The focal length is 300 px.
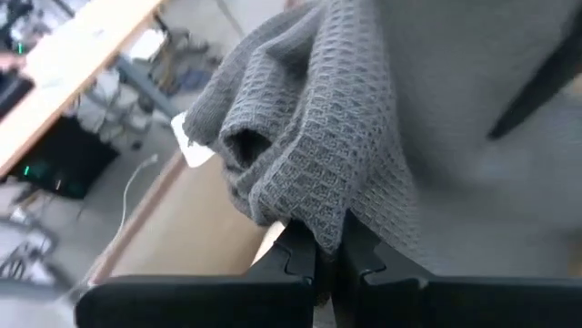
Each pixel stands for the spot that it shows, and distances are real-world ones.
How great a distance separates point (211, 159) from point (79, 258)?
6.960 ft

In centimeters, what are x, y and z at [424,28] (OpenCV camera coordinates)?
(5.1, -5.3, 11.3)

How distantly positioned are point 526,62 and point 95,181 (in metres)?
2.519

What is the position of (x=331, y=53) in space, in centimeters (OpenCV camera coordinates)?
(1.2, -3.4, 8.9)

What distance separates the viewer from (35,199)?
7.720ft

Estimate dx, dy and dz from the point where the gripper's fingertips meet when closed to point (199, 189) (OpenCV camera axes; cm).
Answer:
(-9.0, 0.1, 14.0)

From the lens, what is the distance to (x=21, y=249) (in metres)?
2.003

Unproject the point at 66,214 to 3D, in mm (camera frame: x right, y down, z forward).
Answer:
(-1635, 348, 2100)

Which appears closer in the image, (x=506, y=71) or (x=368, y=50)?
(x=368, y=50)

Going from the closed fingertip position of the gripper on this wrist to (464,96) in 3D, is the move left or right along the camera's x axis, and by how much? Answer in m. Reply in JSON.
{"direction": "right", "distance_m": 0.062}

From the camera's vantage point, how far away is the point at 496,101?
0.125 m

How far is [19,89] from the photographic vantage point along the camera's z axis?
122.4cm

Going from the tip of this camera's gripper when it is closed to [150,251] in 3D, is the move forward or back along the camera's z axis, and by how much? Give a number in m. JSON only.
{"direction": "forward", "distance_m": 0.113}

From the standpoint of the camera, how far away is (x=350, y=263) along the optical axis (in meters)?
0.068

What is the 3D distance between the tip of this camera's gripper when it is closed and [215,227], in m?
0.167

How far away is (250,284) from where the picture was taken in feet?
0.112

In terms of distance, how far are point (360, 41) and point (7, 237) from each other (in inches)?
114.44

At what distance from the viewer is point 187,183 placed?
244 millimetres

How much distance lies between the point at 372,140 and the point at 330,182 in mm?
18

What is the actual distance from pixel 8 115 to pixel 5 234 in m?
1.424

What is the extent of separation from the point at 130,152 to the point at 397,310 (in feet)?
8.151

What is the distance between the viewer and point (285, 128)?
9.3cm

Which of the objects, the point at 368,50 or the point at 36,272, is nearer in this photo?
the point at 368,50

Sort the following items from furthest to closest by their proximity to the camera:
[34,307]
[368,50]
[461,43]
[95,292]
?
1. [34,307]
2. [461,43]
3. [368,50]
4. [95,292]

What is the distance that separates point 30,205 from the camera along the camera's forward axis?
91.90 inches

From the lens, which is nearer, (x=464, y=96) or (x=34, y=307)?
(x=464, y=96)

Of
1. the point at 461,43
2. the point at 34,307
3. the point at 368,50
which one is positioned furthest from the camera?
the point at 34,307
